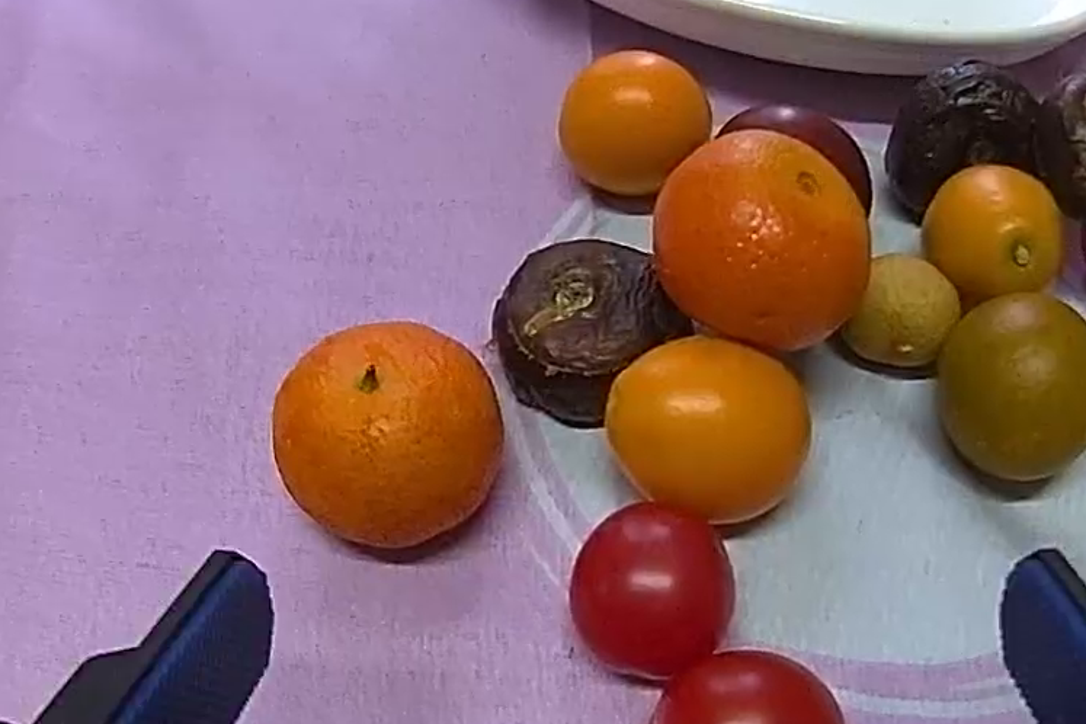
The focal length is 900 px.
Question: Which lies at a shorter distance from the camera: the small red tomato near <650, 592> or the purple cloth near <230, 87>?
A. the small red tomato
B. the purple cloth
Answer: A. the small red tomato

Question: Would you mind estimating how wide the small red tomato near <650, 592> is?
A. 12.2 centimeters
B. 25.7 centimeters
C. 2.7 centimeters
D. 5.8 centimeters
Answer: C. 2.7 centimeters

